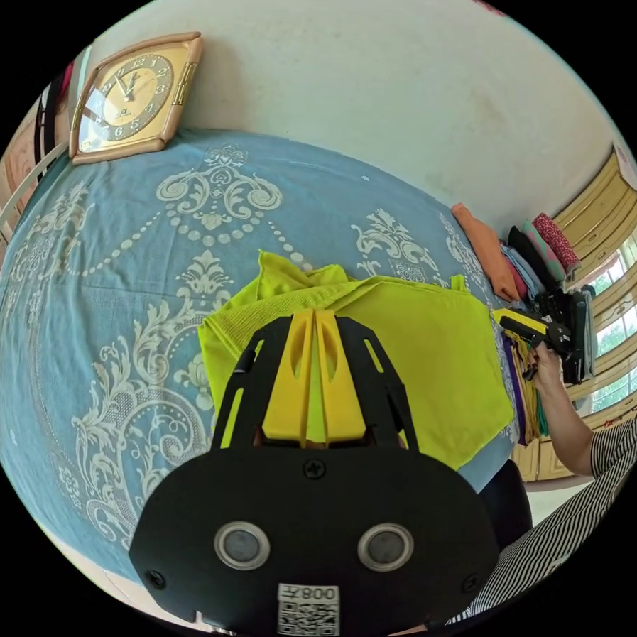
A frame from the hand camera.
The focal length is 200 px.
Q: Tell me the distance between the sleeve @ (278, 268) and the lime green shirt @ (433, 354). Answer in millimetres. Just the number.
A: 327
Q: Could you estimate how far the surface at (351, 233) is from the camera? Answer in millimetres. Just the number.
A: 412
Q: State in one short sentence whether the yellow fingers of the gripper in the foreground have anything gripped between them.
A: The gripper's fingers are closed together with nothing visibly gripped between them.
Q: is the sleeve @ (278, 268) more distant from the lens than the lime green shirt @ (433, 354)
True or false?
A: False
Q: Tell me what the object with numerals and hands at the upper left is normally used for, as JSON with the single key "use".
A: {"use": "telling the time"}
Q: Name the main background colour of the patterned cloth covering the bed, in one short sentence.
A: The patterned cloth is mainly blue.
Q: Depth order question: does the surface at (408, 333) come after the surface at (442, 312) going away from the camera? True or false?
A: False
